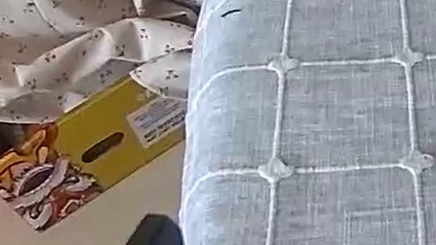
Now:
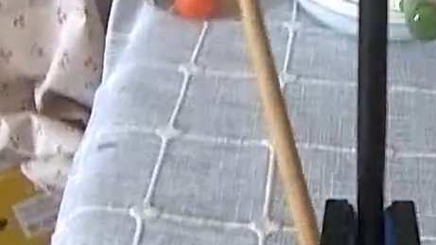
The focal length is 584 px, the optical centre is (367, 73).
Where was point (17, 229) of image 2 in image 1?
[134, 140]
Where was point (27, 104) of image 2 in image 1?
[128, 10]
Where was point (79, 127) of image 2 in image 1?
[186, 21]
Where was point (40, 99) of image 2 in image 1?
[140, 3]
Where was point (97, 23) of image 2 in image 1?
out of view
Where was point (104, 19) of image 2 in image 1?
out of view
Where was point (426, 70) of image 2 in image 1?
out of view
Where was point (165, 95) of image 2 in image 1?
out of view
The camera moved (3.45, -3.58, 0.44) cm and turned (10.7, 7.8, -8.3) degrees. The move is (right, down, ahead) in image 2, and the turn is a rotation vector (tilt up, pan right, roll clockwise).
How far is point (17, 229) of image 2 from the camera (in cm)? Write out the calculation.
Match in image 1: (134, 140)
Lens distortion: too large to triangulate
Estimated depth ≈ 56.7 cm
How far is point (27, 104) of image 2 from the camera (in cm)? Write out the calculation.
Match in image 1: (128, 10)
Lens distortion: too large to triangulate
Estimated depth ≈ 55.5 cm
